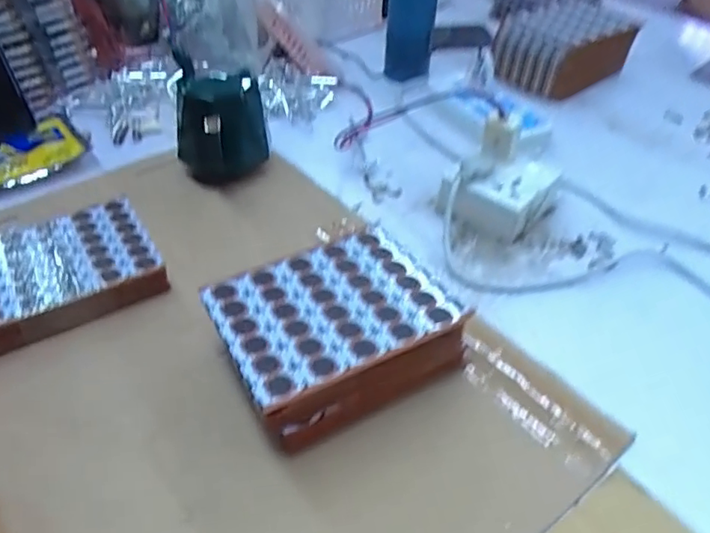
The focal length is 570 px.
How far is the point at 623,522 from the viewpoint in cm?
35.9

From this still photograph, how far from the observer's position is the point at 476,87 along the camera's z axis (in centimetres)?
73.1

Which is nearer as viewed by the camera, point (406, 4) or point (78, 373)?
point (78, 373)

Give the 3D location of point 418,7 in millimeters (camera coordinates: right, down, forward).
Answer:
(83, -341, 762)

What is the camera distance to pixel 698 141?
708 mm

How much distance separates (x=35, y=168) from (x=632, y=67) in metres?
0.786

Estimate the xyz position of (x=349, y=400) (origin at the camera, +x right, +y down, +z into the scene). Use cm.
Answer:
(-0.4, 8.9, 37.9)

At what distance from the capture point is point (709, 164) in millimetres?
677

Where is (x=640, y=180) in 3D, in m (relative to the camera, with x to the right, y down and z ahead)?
(0.312, -0.095, 0.649)

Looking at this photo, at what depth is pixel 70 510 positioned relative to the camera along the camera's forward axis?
341 millimetres

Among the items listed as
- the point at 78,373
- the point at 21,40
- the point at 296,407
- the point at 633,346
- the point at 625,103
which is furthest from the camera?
the point at 625,103

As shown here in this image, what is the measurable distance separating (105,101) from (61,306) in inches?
15.54

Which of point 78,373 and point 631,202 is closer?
point 78,373

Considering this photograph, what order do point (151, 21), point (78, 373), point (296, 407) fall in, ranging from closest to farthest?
point (296, 407), point (78, 373), point (151, 21)

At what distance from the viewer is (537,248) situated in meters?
0.555

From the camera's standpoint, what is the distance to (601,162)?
66.7 centimetres

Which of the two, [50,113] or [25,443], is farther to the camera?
[50,113]

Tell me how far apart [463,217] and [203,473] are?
34.2cm

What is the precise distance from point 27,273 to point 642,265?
1.742ft

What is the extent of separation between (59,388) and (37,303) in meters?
0.077

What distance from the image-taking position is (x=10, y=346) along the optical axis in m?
0.424

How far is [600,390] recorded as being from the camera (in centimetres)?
43.8

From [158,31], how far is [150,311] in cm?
58.1
